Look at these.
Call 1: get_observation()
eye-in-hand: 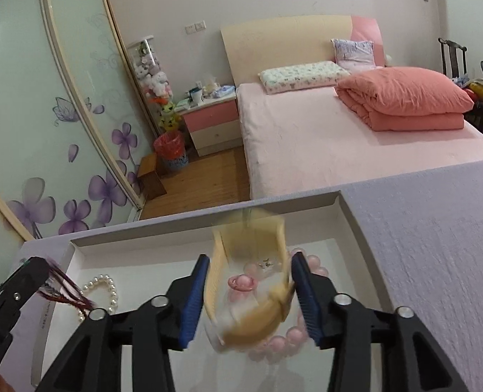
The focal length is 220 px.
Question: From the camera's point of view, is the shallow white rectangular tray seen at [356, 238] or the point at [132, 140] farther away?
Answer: the point at [132, 140]

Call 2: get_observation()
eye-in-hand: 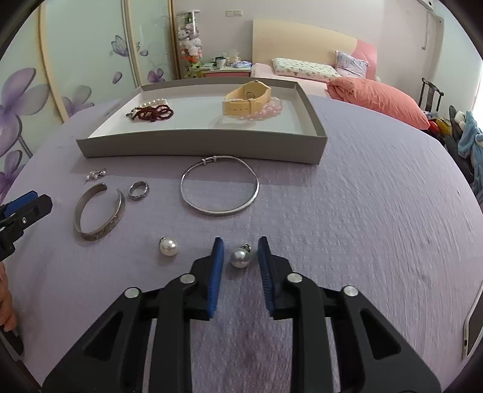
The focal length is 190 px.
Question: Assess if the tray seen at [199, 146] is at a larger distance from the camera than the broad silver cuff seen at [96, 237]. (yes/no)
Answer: yes

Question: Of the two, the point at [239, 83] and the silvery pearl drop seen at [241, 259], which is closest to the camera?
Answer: the silvery pearl drop seen at [241, 259]

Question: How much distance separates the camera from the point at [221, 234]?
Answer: 13.6 centimeters

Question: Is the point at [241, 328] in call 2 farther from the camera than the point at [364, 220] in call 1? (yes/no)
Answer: no

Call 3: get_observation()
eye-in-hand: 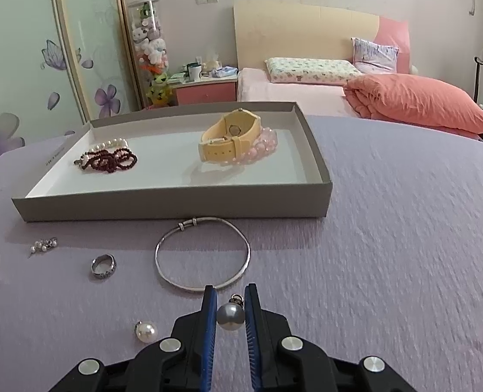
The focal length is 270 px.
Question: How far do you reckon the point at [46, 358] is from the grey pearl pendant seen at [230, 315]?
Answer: 14.0 centimeters

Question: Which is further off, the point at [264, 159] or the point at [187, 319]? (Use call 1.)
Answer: the point at [264, 159]

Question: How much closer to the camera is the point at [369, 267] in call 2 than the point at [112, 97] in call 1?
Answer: 123.8 centimeters

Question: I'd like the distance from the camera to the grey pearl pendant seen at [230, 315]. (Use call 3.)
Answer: 10.7 centimeters

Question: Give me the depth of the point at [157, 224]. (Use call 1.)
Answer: 20.9 centimeters

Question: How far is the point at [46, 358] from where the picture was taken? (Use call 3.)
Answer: 11.9 centimeters

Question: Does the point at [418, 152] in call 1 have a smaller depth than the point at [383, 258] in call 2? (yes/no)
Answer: no

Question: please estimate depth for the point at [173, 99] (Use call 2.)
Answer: 30.9 centimeters

